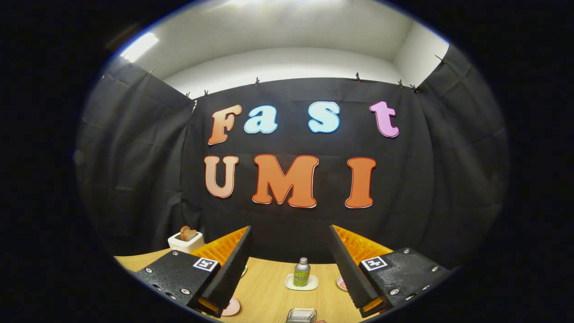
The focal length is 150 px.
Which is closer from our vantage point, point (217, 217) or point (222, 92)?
point (217, 217)

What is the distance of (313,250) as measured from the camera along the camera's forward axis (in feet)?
2.263

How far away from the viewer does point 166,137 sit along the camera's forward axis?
34.32 inches

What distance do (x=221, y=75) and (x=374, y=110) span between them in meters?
1.506

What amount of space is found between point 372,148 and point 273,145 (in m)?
0.567

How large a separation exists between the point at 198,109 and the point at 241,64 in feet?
2.391

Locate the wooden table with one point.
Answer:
(265,293)

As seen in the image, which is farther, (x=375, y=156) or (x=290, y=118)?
(x=290, y=118)

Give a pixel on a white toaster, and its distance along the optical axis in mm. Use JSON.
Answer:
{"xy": [186, 240], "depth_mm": 478}

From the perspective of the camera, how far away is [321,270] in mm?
532

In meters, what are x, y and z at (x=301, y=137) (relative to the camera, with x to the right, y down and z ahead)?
(0.080, -0.156, 0.828)

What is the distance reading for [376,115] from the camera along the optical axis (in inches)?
29.93

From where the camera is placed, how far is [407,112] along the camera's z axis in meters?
0.709

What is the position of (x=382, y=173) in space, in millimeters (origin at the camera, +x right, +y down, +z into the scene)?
(520, 73, 694)

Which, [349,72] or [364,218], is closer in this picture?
[364,218]

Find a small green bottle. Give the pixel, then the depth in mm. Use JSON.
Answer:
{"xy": [301, 272], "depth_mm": 388}

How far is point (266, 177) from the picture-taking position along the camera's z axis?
0.822 metres

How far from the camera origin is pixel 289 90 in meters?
0.916

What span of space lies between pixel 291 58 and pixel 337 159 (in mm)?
1233

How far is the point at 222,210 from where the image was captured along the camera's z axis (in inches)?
33.90
